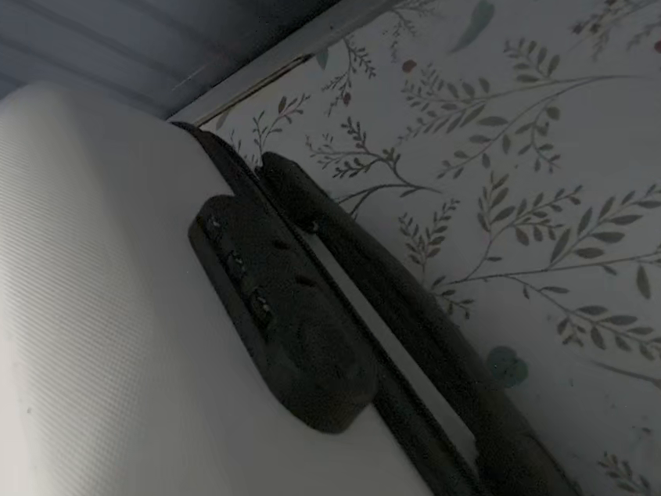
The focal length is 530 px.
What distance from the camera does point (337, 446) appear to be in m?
0.14

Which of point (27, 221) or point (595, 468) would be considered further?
point (595, 468)

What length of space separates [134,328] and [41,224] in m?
0.05

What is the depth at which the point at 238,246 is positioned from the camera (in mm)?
158

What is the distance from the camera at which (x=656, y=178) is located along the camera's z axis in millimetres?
238

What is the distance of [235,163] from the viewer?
0.21 meters

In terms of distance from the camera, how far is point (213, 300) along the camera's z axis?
0.488 feet

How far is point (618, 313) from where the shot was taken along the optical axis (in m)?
0.24

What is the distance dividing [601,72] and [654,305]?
95 mm

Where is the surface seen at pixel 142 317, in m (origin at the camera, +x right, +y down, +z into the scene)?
(-0.050, 0.017, 0.132)

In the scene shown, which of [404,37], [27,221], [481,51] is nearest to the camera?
[27,221]

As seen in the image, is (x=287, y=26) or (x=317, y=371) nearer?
(x=317, y=371)

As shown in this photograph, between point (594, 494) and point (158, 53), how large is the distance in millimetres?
416

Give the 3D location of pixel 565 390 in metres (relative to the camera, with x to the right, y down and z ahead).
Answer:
(0.095, 0.057, 0.240)

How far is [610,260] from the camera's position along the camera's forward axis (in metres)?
0.24

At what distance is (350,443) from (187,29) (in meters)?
0.37

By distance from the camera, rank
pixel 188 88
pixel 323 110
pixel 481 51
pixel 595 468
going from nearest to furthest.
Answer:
1. pixel 595 468
2. pixel 481 51
3. pixel 323 110
4. pixel 188 88

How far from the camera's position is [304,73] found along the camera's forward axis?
0.38m

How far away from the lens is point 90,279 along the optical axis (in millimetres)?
137

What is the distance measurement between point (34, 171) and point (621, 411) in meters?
0.23

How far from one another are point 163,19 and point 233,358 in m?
0.35

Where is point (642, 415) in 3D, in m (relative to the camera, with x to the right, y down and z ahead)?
(0.114, 0.061, 0.223)

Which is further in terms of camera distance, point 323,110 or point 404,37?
point 323,110
